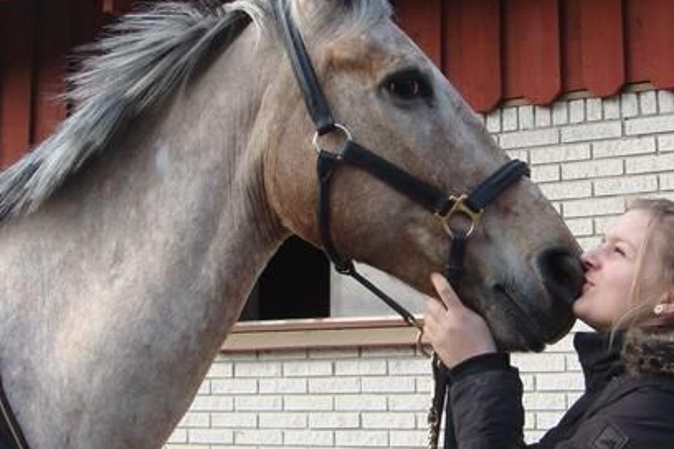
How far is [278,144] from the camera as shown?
83.0 inches

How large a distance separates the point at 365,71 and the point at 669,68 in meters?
2.57

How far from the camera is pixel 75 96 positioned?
226 cm

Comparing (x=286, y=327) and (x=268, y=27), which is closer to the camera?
(x=268, y=27)

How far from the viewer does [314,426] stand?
5.10 meters

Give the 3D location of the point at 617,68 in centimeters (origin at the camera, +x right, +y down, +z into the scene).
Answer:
(117, -66, 446)

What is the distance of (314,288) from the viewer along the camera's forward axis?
5615 millimetres

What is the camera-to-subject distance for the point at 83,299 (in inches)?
78.1

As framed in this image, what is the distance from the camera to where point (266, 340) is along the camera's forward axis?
5264 millimetres

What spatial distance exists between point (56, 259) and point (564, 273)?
37.1 inches

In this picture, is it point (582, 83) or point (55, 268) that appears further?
point (582, 83)

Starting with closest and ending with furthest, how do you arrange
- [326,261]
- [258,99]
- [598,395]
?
[598,395]
[258,99]
[326,261]

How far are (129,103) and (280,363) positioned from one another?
3.28 m

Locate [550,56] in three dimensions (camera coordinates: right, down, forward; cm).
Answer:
(93, -73, 465)

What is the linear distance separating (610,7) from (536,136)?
2.07 feet

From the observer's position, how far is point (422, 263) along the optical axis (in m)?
2.10

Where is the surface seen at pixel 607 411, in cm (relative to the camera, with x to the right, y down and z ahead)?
(44, 30, 173)

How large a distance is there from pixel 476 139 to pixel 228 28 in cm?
55

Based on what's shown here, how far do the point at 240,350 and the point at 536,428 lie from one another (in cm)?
159

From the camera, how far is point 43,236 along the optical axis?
2.05 meters

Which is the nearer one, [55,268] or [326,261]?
[55,268]

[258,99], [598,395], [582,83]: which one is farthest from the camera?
[582,83]

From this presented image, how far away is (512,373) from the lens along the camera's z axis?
1.92 metres
